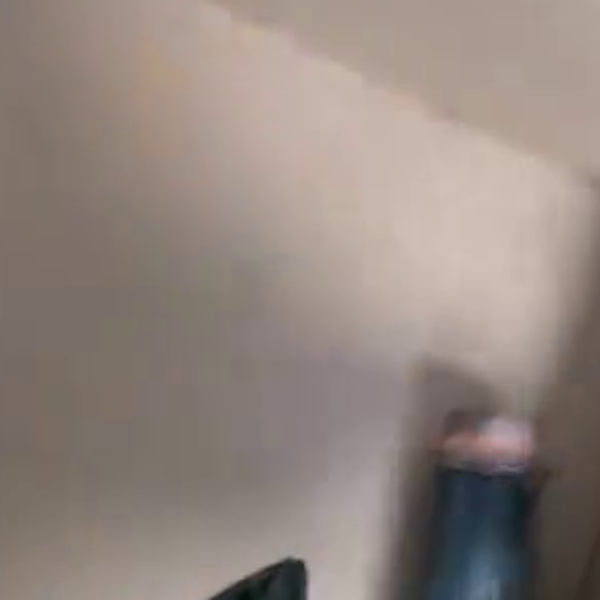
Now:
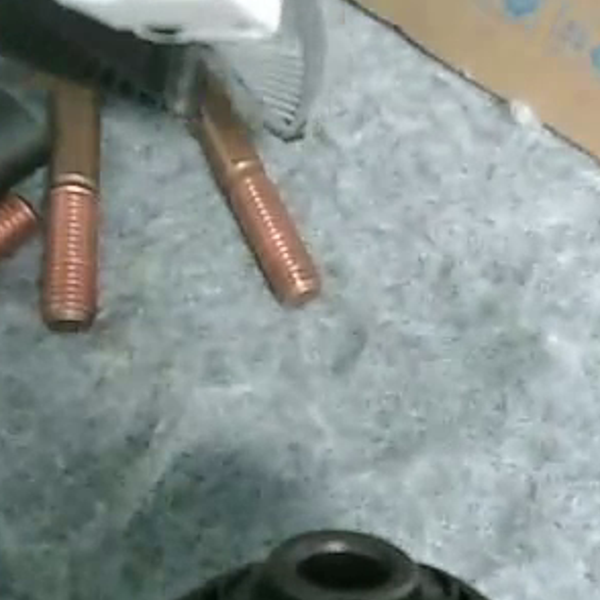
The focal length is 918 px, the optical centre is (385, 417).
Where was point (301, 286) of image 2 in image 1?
out of view
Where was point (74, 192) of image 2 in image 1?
out of view
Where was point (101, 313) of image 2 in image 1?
out of view
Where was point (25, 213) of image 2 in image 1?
out of view
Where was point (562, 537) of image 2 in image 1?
out of view
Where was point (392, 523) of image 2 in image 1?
out of view
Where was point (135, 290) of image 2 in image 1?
out of view
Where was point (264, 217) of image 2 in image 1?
out of view
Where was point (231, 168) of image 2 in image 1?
out of view
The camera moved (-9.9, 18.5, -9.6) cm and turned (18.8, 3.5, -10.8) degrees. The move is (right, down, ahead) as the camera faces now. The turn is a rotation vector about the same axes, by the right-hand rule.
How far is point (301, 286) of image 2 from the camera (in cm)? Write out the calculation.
Same point in image 1: out of view, so can't triangulate
Depth by eye ≈ 18.0 cm
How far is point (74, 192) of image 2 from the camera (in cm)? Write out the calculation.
Same point in image 1: out of view, so can't triangulate
Depth by eye ≈ 17.8 cm
